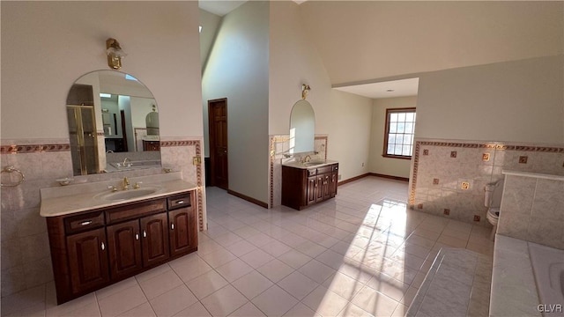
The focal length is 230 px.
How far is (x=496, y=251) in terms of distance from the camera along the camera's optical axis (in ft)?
6.33

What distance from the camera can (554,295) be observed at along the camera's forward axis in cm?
148

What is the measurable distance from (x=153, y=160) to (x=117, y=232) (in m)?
0.95

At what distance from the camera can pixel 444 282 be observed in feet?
6.89

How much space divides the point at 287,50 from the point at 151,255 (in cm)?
360

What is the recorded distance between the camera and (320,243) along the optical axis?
9.83 feet

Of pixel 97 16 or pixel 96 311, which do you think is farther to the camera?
pixel 97 16

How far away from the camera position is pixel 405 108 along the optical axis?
6.18 metres

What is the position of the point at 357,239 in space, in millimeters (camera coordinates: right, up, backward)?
(1005, -1075, -3119)

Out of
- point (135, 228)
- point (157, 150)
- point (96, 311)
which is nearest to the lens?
point (96, 311)

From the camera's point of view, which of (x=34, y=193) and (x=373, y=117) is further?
(x=373, y=117)

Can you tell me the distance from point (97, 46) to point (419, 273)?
12.9 feet

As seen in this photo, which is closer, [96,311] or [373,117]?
[96,311]

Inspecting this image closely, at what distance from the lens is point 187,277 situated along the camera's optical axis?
2.30m

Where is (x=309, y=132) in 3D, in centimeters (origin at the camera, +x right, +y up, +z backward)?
(57, 53, -477)

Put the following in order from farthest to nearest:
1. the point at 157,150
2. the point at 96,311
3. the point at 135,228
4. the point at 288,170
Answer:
the point at 288,170 > the point at 157,150 > the point at 135,228 > the point at 96,311

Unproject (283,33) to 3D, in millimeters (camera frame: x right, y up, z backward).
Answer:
(22, 2108, -3928)

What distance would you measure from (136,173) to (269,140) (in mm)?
2031

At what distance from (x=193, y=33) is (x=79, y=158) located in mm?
1891

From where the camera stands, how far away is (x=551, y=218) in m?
1.95

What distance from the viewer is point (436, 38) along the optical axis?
3371 mm

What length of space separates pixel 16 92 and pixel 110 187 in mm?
1074

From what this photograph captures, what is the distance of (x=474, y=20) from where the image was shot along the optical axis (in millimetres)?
2967
